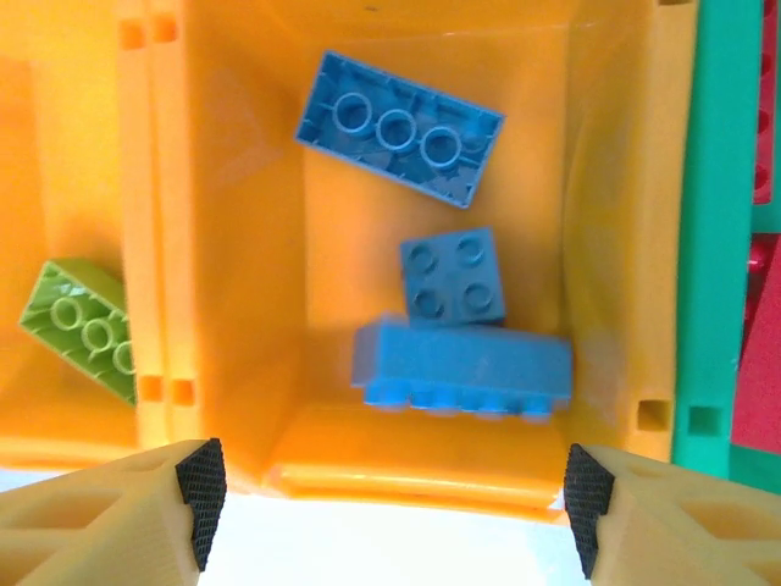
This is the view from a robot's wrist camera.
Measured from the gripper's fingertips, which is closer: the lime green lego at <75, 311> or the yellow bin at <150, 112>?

the yellow bin

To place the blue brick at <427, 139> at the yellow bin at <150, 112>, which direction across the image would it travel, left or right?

left

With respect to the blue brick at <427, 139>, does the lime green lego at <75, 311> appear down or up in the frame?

down

